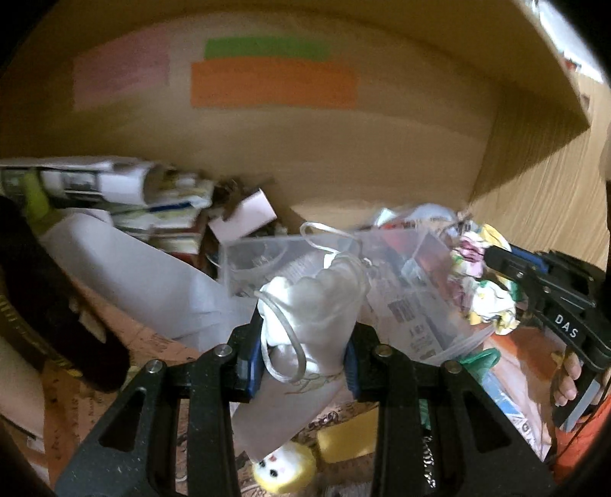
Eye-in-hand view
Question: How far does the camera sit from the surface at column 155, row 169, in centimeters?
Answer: 21.6

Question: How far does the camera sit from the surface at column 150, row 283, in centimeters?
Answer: 17.9

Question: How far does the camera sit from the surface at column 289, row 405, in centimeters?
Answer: 9.2

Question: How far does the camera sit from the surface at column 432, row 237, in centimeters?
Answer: 26.8

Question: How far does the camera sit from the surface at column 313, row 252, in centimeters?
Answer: 27.6

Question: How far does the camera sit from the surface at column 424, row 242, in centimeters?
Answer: 28.4

